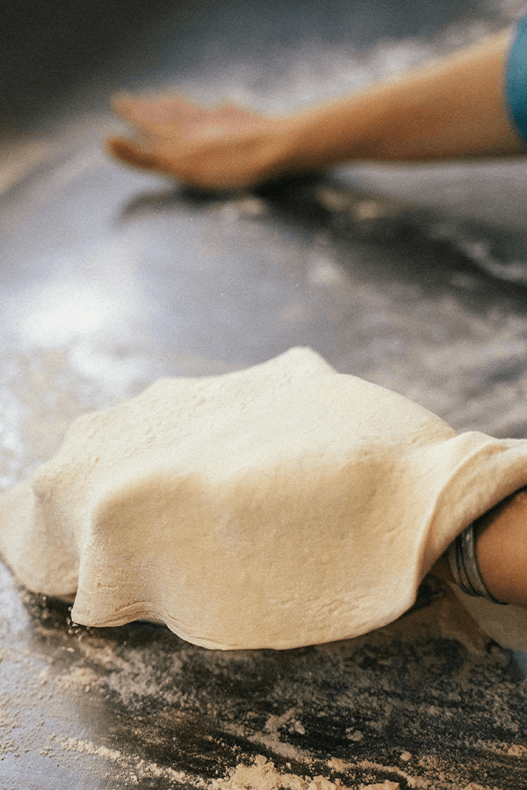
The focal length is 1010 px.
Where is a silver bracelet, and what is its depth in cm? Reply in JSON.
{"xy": [467, 565], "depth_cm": 67.1}
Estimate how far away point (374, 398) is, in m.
0.713
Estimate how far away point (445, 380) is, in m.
0.857
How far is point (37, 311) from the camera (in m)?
0.961
